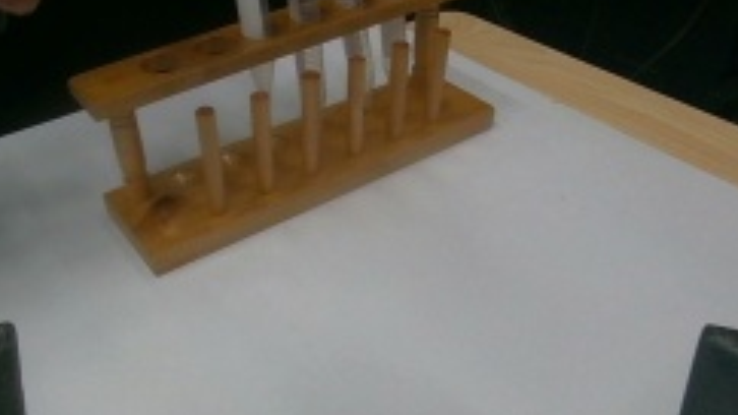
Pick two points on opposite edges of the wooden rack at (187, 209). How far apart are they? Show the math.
Physical size ≈ 19.9 cm
Edges: (122, 173), (443, 66)
Size in the image = √((443 − 122)² + (173 − 66)²) = 338 px
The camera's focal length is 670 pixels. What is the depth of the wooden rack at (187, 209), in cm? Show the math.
Depth = focal length × physical size / size in the image = 670 × 19.9 / 338 = 39.4 cm
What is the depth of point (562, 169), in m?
0.390
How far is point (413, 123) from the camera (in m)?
0.405
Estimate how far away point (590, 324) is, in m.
0.304
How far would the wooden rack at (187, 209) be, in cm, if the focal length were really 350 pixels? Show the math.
Depth = focal length × physical size / size in the image = 350 × 19.9 / 338 = 20.6 cm
